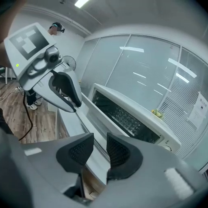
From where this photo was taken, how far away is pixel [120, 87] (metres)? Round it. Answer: 1.15 m
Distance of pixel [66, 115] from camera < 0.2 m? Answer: No
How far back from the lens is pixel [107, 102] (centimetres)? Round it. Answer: 42 cm
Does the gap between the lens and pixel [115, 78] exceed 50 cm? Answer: Yes
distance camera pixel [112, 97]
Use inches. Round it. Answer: 9 in
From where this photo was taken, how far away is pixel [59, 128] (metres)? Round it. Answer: 0.62 m
